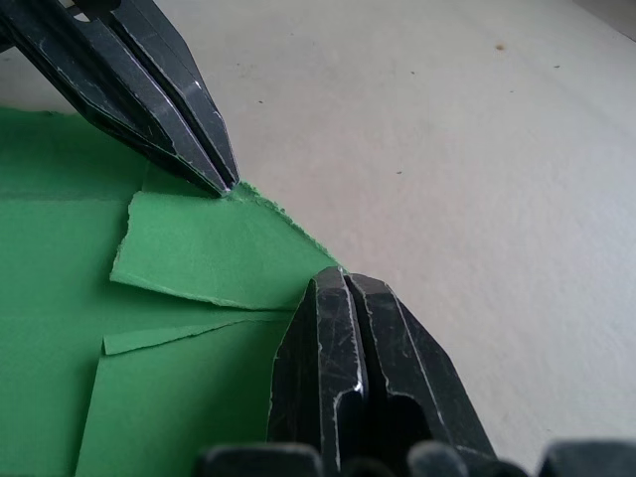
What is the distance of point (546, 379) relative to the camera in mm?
100

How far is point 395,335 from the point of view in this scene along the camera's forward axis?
6.9 centimetres

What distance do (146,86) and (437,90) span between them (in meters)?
0.103

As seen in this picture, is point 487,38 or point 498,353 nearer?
point 498,353

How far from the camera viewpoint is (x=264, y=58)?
0.495 ft

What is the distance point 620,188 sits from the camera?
0.132m

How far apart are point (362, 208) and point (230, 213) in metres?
0.040

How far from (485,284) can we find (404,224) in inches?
1.14

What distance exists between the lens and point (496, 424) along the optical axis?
0.094 metres

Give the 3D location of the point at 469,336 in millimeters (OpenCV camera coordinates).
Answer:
(40, 27, 104)

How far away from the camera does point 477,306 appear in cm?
10.8

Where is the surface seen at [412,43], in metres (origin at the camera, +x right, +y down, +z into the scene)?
(0.039, -0.080, 0.161)

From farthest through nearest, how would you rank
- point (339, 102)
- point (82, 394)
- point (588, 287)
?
point (339, 102) → point (588, 287) → point (82, 394)

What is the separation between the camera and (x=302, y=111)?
13.9cm

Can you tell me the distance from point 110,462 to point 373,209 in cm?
9.1

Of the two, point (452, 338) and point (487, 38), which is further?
point (487, 38)

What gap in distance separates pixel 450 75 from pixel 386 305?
0.115 m

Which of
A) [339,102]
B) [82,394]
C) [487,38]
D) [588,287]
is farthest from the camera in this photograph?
[487,38]

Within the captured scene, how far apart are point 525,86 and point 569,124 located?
0.023 meters

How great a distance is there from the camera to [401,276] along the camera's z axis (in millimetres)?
111

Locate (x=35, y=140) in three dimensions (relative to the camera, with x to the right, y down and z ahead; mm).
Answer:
(-89, -30, 120)

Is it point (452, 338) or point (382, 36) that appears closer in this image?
point (452, 338)

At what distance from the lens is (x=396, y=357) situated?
0.065 metres
